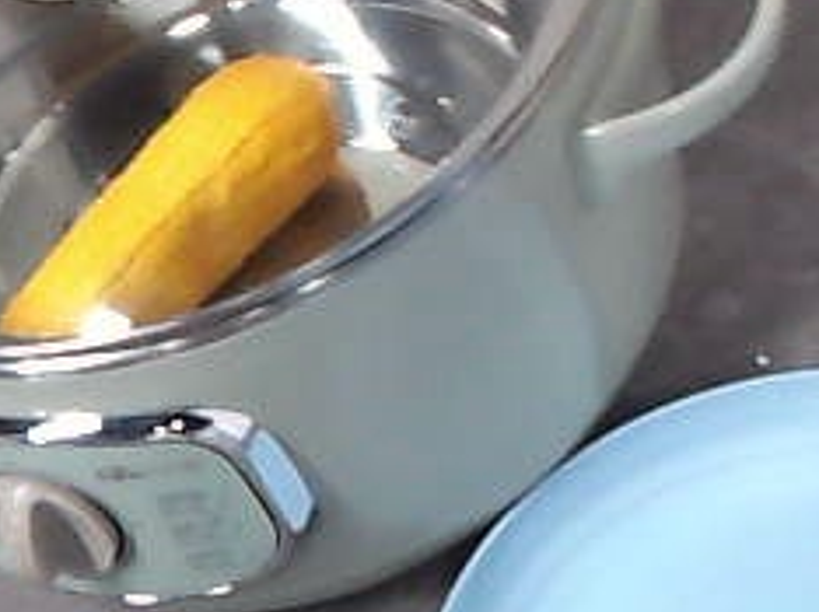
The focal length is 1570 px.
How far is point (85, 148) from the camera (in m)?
0.508
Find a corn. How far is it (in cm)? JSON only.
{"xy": [243, 152], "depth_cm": 43.9}
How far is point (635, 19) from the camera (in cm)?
36.4
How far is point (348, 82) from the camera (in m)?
0.496
